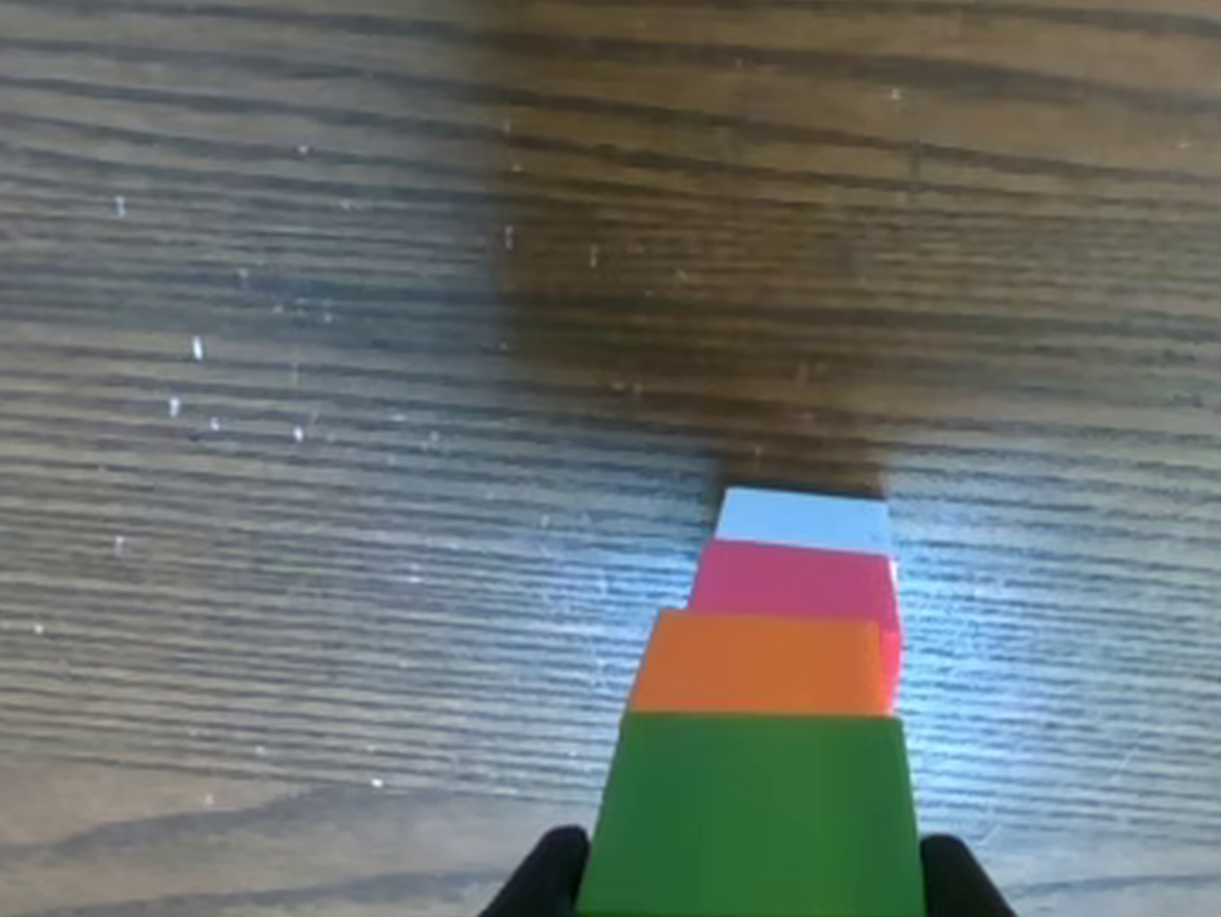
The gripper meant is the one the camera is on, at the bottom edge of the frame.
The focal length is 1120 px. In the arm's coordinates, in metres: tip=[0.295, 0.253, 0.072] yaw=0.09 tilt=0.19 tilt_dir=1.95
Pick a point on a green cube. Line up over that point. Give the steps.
Green cube: pixel (754, 833)
Going straight down, the gripper lands at: (753, 896)
Gap right in the picture ≈ 0.001 m
Gap up in the picture ≈ 0.012 m
Picture right, in the arm's axes = (cos(yaw), sin(yaw)) = (cos(0.09), sin(0.09)) = (0.996, 0.090)
Picture up, in the arm's axes = (-sin(yaw), cos(yaw)) = (-0.090, 0.996)
Move = gap right * picture right + gap up * picture up = 0.001 * (0.996, 0.090) + 0.012 * (-0.090, 0.996) = (0.000, 0.012) m
Goal = tip + move = (0.295, 0.253) + (0.000, 0.012) = (0.295, 0.265) m
Distance to move = sqrt(0.000^2 + 0.012^2) = 0.012 m
Lined up before moving (within 0.02 m)? 0.012 < 0.02, so yes
